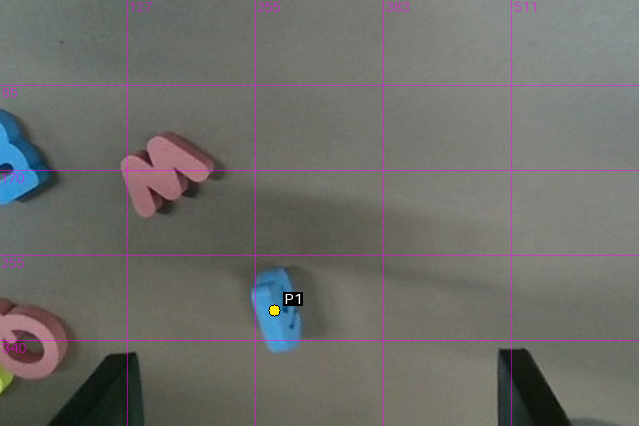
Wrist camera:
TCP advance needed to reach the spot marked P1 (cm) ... 6.6
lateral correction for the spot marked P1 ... left
